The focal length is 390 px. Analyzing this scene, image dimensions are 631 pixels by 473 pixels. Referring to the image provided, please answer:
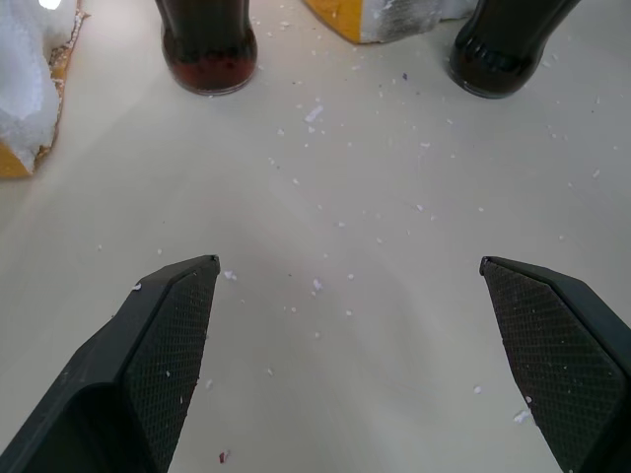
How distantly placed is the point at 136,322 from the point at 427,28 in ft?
0.965

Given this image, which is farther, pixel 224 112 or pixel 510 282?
pixel 224 112

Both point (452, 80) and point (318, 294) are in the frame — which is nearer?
point (318, 294)

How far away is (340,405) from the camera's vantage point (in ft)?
0.532

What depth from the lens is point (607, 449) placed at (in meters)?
0.060

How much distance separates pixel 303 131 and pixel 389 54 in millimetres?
96

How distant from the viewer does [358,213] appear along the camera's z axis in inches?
8.13

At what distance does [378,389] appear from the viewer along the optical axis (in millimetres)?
167

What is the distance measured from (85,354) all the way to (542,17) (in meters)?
0.267

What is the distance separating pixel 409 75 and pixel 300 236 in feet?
0.474

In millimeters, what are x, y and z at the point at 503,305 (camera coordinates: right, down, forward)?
(45, 16, 93)

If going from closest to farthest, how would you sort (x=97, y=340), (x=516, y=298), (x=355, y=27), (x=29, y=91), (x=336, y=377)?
(x=97, y=340)
(x=516, y=298)
(x=336, y=377)
(x=29, y=91)
(x=355, y=27)

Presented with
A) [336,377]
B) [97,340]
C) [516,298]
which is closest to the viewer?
[97,340]

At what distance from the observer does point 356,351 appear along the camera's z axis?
174 mm

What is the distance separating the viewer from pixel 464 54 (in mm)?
250

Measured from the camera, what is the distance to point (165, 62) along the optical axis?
0.814 ft

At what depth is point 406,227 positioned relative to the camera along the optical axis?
0.673ft

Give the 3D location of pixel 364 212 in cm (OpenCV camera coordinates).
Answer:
(2.6, -1.4, 20.7)

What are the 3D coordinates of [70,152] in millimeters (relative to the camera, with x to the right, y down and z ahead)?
(-134, -47, 212)

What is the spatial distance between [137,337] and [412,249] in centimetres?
15.7

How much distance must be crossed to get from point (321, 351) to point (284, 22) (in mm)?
229

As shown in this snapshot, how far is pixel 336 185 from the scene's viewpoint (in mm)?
213

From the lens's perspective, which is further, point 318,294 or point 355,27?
point 355,27
